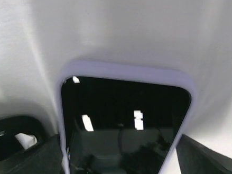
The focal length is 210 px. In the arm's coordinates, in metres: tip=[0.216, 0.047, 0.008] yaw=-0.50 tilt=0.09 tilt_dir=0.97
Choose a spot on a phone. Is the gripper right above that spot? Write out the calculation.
Phone: pixel (124, 137)
Spot straight below the gripper: (120, 137)
Offset right in the picture ≈ 0.003 m
Offset up in the picture ≈ 0.018 m
Picture right, in the arm's axes = (cos(yaw), sin(yaw)) = (cos(-0.50), sin(-0.50)) = (0.878, -0.479)
Picture up, in the arm's axes = (-sin(yaw), cos(yaw)) = (0.479, 0.878)
Move = offset right * picture right + offset up * picture up = 0.003 * (0.878, -0.479) + 0.018 * (0.479, 0.878) = (0.011, 0.014) m
Goal = tip + move = (0.216, 0.047) + (0.011, 0.014) = (0.227, 0.061) m
Length of the move = sqrt(0.011^2 + 0.014^2) = 0.018 m
Lined up (within 0.02 m)? 0.018 < 0.02, so yes
